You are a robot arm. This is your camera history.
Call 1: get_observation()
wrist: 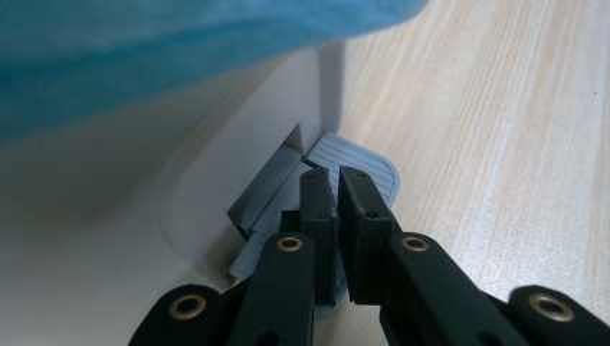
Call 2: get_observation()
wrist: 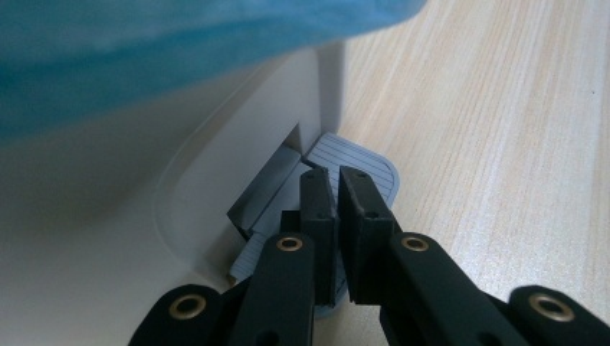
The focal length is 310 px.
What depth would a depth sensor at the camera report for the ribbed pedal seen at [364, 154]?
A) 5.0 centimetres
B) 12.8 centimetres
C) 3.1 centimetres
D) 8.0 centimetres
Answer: B
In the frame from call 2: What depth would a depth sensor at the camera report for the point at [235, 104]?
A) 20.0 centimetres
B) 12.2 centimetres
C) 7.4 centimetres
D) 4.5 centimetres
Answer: C
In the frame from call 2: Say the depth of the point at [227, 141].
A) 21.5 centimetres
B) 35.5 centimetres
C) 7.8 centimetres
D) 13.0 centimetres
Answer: C
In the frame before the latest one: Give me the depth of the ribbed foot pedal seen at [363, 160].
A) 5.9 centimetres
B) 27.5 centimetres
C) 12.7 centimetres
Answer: C
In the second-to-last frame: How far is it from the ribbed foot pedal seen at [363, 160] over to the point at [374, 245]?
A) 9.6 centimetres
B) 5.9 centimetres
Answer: B
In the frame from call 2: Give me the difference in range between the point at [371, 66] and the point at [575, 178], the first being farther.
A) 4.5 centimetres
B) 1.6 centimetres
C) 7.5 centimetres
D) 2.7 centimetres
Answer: A
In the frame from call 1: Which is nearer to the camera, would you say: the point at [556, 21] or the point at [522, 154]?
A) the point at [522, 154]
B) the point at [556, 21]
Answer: A
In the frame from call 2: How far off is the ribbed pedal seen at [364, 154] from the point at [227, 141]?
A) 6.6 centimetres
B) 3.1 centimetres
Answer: A
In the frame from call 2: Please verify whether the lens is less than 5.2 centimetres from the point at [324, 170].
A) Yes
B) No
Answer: B
